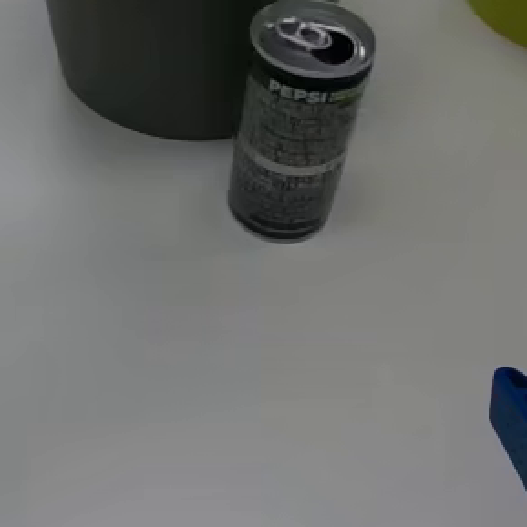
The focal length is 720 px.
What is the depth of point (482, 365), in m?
0.314
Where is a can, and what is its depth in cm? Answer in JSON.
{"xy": [305, 82], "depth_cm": 28.1}
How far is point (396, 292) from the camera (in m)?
0.336
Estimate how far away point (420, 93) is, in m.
0.441
